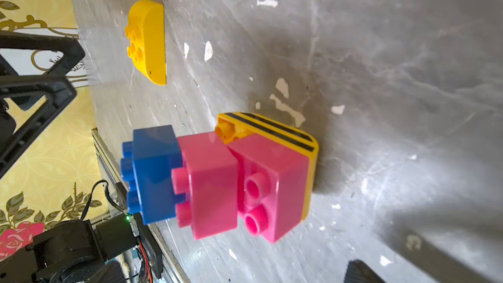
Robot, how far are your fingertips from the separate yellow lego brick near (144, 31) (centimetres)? 18.0 cm
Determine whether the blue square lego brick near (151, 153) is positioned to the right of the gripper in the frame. No
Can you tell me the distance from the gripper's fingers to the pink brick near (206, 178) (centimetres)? 3.7 cm
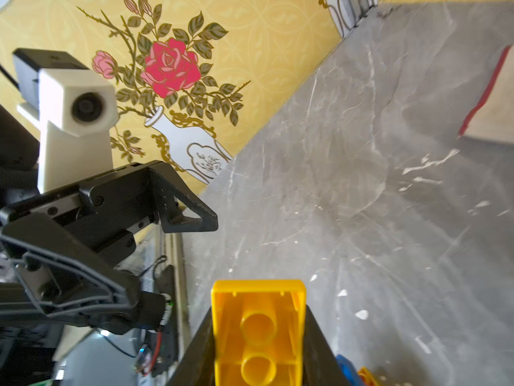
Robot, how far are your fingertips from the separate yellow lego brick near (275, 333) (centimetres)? 2.3 cm
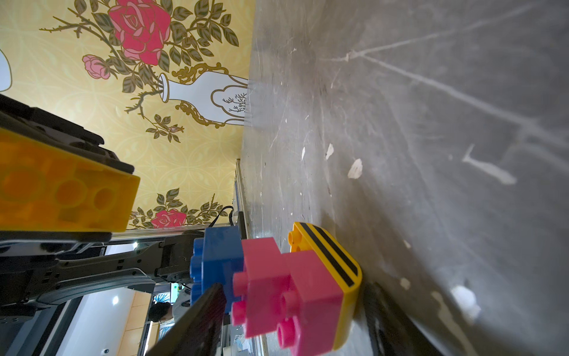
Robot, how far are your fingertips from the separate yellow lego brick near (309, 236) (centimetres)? 2.6 cm
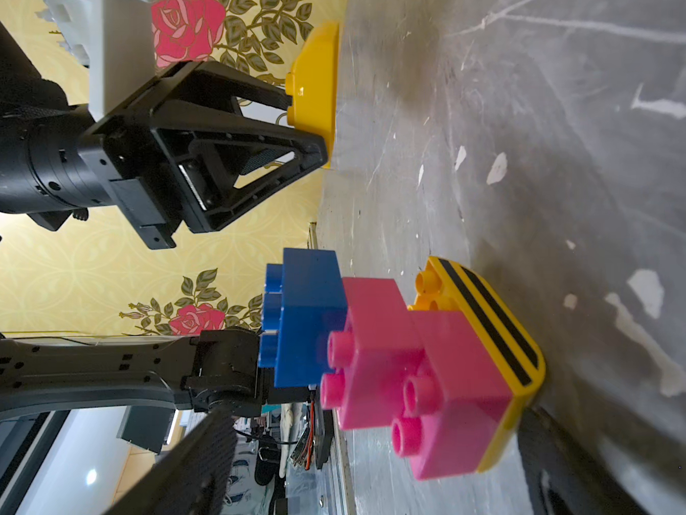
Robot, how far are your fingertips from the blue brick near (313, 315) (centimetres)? 3.3 cm
